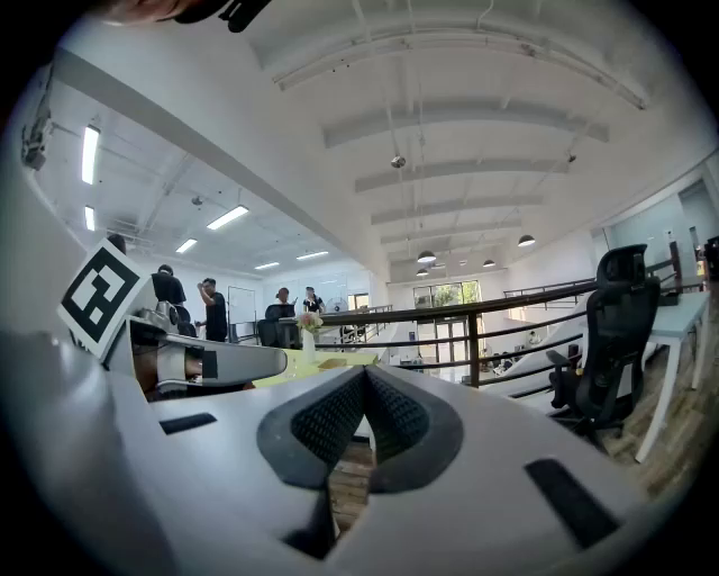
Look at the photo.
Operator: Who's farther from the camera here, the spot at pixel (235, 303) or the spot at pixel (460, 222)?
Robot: spot at pixel (460, 222)
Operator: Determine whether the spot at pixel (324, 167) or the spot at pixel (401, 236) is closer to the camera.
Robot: spot at pixel (324, 167)
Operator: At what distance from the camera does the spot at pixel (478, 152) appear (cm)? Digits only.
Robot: 244
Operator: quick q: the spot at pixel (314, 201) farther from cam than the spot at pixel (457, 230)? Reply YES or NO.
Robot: NO
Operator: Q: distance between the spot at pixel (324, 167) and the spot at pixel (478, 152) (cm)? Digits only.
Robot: 296
